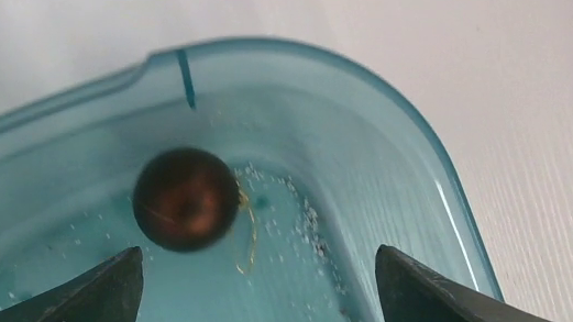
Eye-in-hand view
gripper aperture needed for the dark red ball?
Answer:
approx. 1.8 inches
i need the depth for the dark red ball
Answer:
approx. 7.2 inches
